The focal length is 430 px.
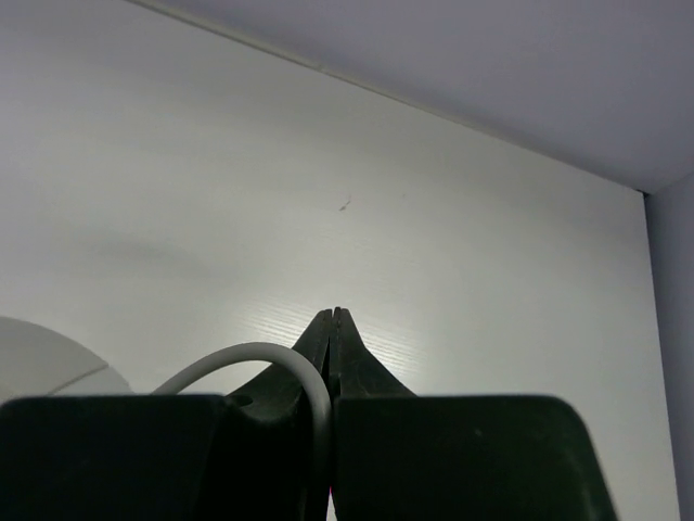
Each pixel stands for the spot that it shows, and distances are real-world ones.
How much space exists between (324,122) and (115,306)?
1.054 feet

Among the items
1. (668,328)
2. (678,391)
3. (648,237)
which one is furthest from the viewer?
(648,237)

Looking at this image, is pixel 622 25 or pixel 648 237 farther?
pixel 648 237

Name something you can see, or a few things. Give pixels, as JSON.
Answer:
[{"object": "grey cord", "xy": [256, 353]}]

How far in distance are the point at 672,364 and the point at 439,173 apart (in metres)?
0.387

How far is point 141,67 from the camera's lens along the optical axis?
497mm

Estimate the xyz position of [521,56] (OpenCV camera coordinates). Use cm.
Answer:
(20.7, -24.8, 51.0)

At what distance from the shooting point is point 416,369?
45.0cm

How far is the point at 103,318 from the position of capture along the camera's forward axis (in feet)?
1.272

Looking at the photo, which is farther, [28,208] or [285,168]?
[285,168]

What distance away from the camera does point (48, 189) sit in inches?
16.38

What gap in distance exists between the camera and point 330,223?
48.8 centimetres

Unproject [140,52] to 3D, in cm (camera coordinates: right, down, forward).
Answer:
(-24.8, -25.1, 50.5)

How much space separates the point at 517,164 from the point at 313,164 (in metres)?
0.297

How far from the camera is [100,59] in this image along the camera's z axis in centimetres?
48.6

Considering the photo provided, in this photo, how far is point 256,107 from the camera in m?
0.520

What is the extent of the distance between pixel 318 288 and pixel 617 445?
0.383m

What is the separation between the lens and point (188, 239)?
1.431ft
